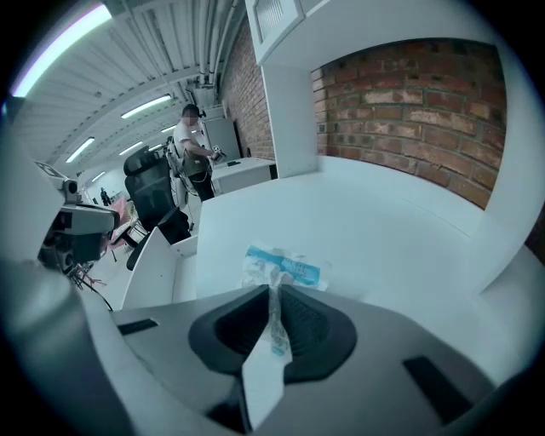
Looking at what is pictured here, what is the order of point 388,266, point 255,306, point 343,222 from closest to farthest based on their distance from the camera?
point 255,306
point 388,266
point 343,222

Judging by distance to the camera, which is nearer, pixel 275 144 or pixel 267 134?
pixel 275 144

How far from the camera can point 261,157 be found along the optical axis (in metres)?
1.56

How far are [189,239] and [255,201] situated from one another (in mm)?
363

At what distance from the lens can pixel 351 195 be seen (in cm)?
37.1

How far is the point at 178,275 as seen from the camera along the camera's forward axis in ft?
1.46

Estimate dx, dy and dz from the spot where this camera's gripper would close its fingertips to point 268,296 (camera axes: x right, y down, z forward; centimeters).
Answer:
(0.1, 1.1, -0.7)

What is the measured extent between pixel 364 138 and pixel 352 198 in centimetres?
31.2

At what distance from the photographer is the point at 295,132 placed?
515 millimetres

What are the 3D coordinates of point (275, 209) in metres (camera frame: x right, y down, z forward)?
(0.000, -0.032, 0.359)

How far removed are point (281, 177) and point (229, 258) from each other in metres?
0.48

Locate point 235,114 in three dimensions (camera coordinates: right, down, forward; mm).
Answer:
(-719, -1919, 1861)

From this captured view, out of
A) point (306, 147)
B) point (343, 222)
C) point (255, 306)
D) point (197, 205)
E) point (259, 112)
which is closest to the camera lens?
point (255, 306)

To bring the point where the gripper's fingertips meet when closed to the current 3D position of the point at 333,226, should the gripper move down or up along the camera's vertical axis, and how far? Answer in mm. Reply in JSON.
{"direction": "up", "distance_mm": 43}

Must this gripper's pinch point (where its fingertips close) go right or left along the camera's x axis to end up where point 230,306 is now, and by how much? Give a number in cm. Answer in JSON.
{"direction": "left", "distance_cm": 2.0}

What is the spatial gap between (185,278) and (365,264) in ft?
1.95

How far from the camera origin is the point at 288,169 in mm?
593

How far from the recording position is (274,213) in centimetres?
34.2

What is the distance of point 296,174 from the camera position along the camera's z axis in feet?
2.04

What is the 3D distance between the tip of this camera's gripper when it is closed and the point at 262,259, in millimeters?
34

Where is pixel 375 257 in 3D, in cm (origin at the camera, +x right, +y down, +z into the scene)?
(16.9, 6.1, 18.0)

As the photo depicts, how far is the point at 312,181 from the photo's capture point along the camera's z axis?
0.51 meters

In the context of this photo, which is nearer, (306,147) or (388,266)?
(388,266)

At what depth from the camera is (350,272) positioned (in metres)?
0.17

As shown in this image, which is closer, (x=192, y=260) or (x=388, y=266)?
(x=388, y=266)

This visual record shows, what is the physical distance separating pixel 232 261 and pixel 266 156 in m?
1.44

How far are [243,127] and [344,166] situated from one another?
1.92 meters
